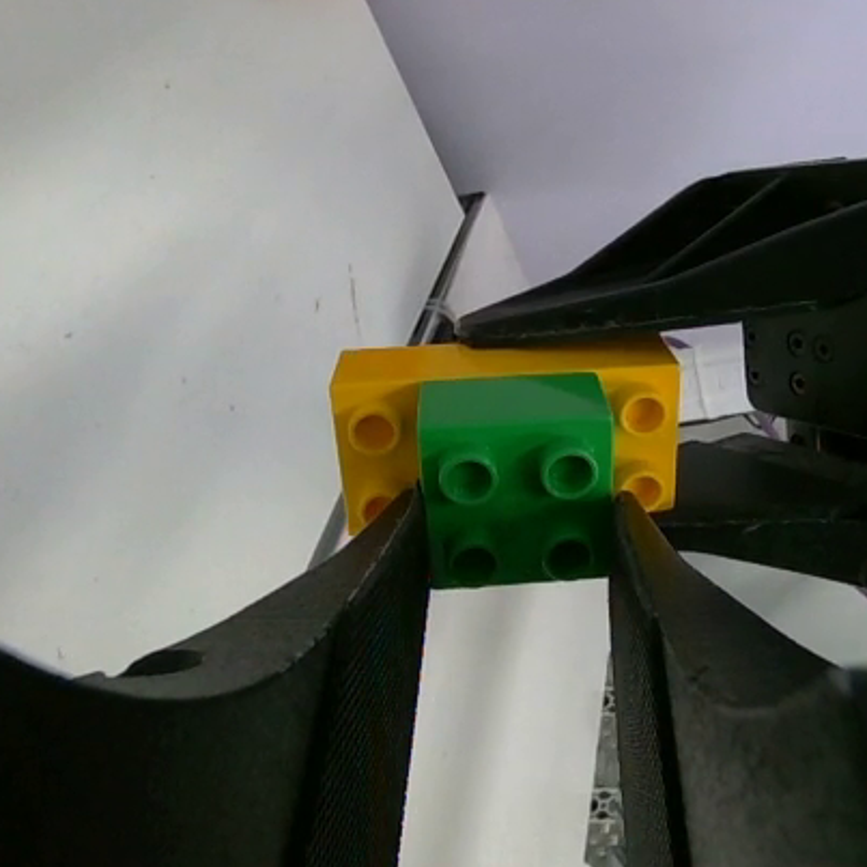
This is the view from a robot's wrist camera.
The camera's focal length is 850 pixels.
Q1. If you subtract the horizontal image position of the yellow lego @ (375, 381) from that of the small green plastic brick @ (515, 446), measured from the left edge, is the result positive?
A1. yes

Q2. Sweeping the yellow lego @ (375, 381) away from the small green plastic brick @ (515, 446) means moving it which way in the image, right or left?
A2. left

